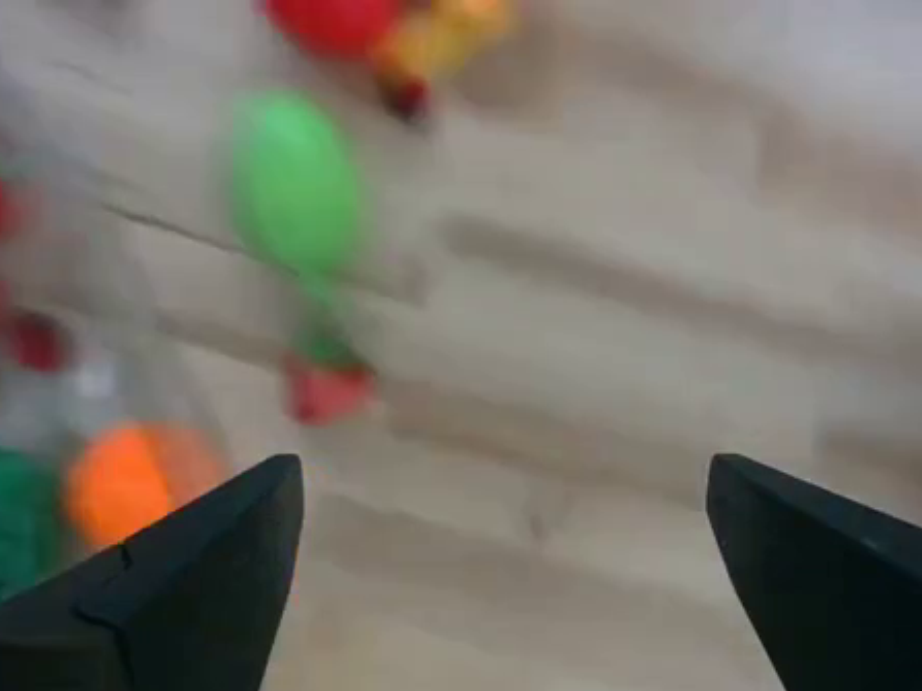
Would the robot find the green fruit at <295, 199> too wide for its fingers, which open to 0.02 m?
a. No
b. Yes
b. Yes
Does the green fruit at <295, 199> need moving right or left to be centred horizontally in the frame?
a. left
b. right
b. right
